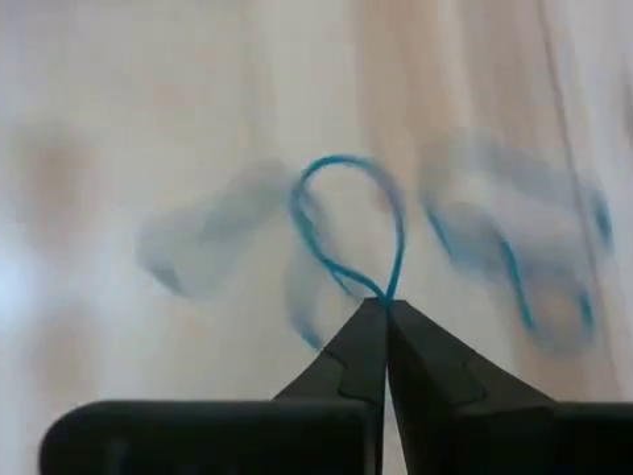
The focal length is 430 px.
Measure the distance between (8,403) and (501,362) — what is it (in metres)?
0.225

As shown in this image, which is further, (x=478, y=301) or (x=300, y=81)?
(x=300, y=81)

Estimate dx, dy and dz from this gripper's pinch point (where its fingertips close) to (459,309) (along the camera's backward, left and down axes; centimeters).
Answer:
(-5.5, -3.8, 0.9)

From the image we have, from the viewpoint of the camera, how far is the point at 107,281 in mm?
203

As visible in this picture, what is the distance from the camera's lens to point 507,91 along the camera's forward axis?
165 mm

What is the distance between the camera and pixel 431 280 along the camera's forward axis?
16.6 cm

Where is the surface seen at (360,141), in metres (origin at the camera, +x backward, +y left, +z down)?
(-0.179, -0.019, -0.040)

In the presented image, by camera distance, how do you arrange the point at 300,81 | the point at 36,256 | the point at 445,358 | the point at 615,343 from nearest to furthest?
the point at 445,358
the point at 615,343
the point at 300,81
the point at 36,256

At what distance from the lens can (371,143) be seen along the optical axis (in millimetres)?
178

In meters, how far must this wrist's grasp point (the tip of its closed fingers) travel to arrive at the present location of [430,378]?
0.042

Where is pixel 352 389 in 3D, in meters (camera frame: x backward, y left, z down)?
(-0.061, -0.005, 0.022)

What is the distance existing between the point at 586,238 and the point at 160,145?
0.185m

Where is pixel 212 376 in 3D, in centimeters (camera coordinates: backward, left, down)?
(-18.6, 4.4, 6.0)

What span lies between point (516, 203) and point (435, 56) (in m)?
0.069

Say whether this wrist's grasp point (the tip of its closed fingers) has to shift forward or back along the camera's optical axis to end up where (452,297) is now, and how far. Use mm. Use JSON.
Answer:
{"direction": "forward", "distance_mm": 56}

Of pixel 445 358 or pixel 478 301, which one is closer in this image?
pixel 445 358

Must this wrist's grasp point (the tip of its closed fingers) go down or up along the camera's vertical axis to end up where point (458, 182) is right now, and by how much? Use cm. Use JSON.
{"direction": "up", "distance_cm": 4.1}

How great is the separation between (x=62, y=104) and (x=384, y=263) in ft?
0.579

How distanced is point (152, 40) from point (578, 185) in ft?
0.655

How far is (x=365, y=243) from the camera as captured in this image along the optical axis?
0.572 feet

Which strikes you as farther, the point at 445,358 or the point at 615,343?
the point at 615,343

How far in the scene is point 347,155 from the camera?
0.180 m

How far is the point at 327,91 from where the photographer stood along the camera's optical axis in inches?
7.26

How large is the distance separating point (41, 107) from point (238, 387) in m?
0.169

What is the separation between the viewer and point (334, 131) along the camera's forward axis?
0.182 metres

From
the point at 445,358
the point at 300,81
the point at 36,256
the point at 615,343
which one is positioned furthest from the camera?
the point at 36,256

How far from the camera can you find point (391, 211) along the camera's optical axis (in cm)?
17.3
